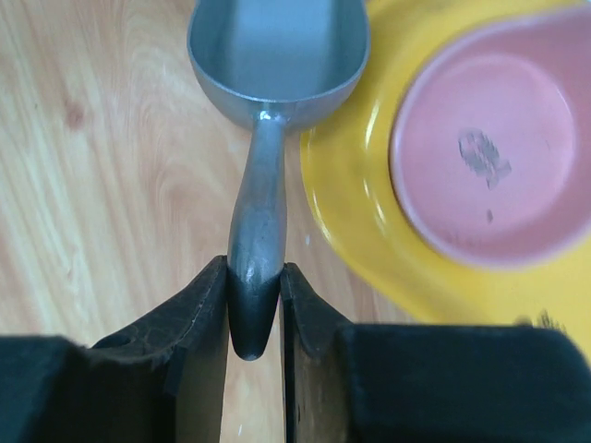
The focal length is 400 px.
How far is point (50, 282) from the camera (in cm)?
25.7
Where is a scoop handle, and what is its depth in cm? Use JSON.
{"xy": [257, 235], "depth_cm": 12.8}
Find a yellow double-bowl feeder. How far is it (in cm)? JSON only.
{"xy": [586, 291], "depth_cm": 22.4}
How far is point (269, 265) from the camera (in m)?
0.126
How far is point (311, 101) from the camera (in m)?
0.160
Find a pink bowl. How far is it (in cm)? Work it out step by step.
Pixel: (526, 133)
Edges: (466, 35), (575, 240)
Size in pixels = sqrt((575 - 466)^2 + (240 - 35)^2) = 232 px
True size ≈ 12.4 cm
Depth = focal length * true size / size in pixels = 400 * 12.4 / 232 = 21.4 cm
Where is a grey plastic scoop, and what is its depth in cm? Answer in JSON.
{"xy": [276, 50], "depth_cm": 18.5}
